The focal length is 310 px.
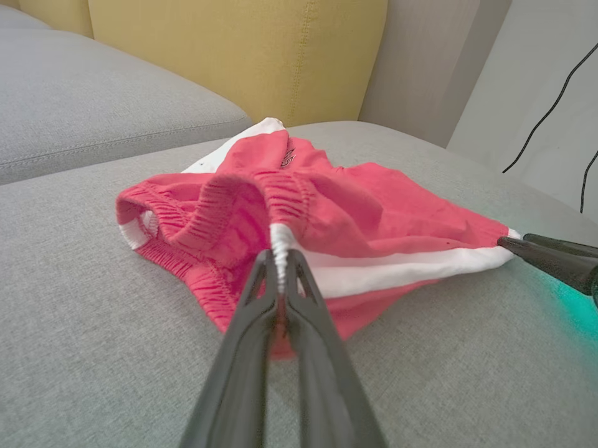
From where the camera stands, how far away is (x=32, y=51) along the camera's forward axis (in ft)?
2.29

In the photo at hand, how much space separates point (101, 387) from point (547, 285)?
346 millimetres

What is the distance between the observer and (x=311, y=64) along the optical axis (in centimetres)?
63.2

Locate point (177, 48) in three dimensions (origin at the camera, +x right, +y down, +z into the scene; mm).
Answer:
(-321, -465, 795)

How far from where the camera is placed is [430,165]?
0.45 m

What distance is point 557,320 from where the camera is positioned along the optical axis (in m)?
0.24

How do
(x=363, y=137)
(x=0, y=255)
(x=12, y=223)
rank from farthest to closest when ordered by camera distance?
(x=363, y=137) → (x=12, y=223) → (x=0, y=255)

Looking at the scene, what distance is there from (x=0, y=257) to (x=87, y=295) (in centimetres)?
7.3

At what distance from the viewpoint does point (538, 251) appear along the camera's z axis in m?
0.25

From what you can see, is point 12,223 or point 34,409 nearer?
point 34,409

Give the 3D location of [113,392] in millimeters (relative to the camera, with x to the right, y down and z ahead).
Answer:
(-85, 77, 129)

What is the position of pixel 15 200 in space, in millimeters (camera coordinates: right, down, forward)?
(-236, -21, 233)

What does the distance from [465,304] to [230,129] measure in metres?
0.53

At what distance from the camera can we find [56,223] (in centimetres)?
21.3

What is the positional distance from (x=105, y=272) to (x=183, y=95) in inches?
21.21

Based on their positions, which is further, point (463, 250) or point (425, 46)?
point (425, 46)

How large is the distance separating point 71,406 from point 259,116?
2.125ft

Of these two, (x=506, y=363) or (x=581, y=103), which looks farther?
(x=581, y=103)

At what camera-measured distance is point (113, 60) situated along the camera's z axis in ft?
2.47

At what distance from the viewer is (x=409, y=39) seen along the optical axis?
2.388ft

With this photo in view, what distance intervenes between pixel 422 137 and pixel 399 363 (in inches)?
28.63

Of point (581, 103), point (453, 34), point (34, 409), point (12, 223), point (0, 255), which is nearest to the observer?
point (34, 409)

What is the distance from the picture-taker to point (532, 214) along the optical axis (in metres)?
0.38
